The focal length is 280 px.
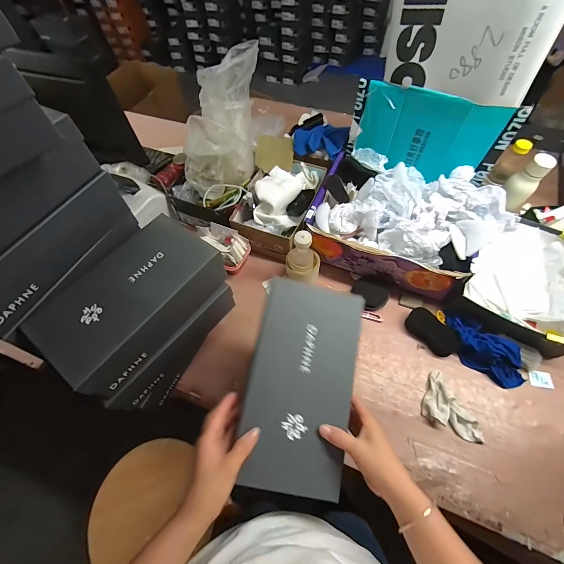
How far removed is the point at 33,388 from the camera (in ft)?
5.080

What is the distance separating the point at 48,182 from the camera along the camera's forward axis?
0.415 meters

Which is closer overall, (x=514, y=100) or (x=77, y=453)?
(x=514, y=100)

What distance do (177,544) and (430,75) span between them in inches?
35.28

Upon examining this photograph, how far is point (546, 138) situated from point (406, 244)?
1030 millimetres

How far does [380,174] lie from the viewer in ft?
2.461

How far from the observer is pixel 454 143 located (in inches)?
26.12

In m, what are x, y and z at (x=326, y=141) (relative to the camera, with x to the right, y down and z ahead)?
(0.132, -0.417, 0.845)

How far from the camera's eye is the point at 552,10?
46.0 cm

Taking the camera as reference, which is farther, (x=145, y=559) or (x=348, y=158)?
(x=348, y=158)

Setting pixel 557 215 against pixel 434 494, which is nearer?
pixel 434 494

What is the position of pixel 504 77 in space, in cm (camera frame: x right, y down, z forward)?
(42.6, -39.3, 54.5)

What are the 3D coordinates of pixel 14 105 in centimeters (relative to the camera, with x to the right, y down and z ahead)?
(-30.7, -20.2, 32.6)

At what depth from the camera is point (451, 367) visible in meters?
0.665

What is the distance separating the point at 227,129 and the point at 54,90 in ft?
1.545

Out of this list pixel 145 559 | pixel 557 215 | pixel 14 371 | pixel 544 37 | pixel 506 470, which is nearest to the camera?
pixel 145 559

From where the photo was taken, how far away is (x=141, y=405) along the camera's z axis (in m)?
0.560

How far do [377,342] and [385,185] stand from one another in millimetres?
385

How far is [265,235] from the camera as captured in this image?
81.0 cm

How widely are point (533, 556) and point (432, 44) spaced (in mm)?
972

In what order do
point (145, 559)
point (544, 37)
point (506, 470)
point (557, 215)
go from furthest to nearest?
point (557, 215)
point (506, 470)
point (544, 37)
point (145, 559)

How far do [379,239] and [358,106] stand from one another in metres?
0.342

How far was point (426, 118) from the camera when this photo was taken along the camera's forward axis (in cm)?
66.4
